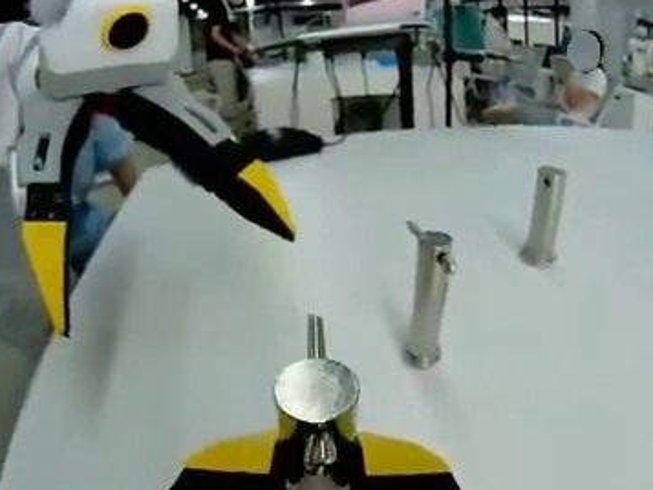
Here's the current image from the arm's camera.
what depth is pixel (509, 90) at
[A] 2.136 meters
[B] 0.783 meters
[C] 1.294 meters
A

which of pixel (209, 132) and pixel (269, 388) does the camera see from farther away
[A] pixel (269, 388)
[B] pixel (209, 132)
B

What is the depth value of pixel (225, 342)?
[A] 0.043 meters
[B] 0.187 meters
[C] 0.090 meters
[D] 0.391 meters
B

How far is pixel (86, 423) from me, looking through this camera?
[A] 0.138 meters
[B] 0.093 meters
A

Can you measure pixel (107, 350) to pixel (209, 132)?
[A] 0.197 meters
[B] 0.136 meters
B

